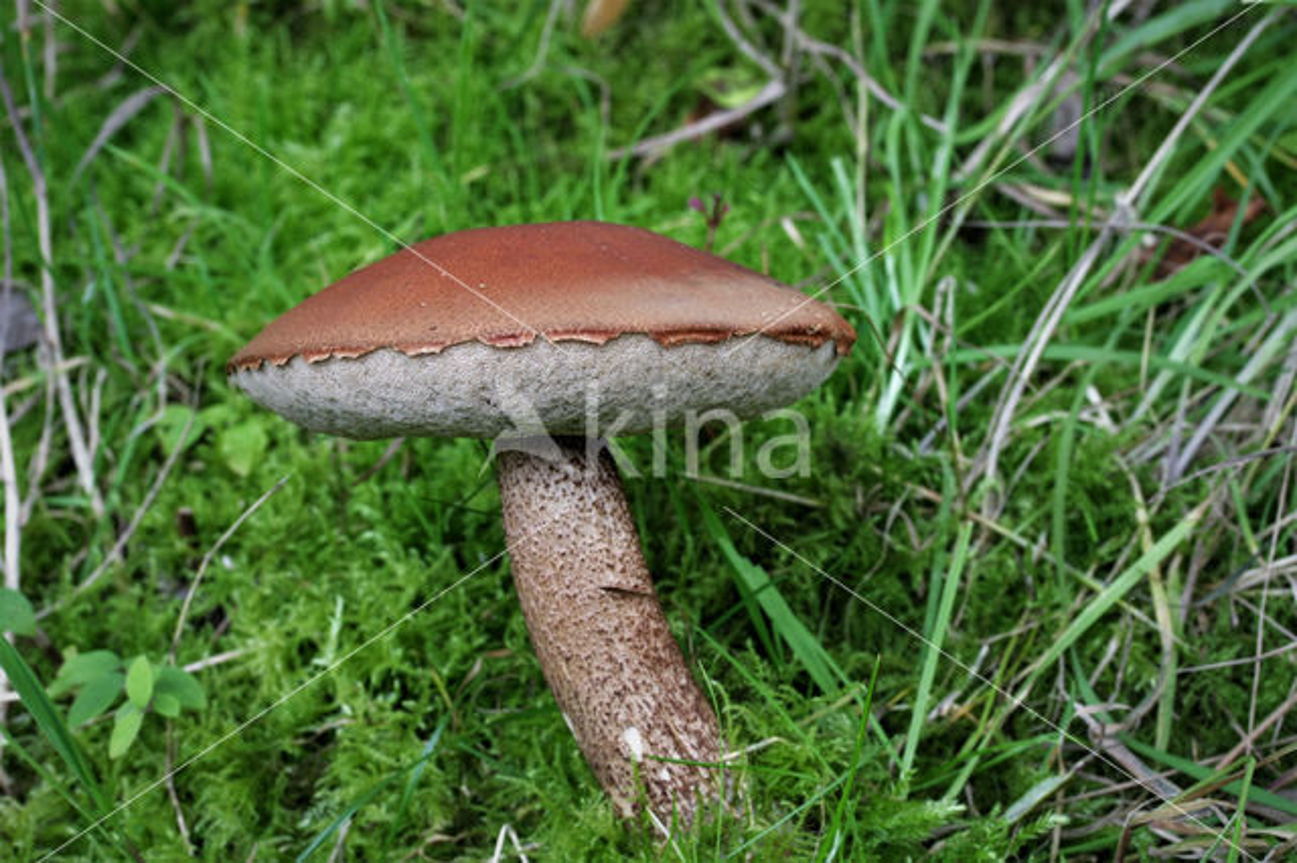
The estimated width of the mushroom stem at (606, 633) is 2.7 cm.
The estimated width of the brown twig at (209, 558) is 0.2 cm.
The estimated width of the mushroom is 11.5 cm.
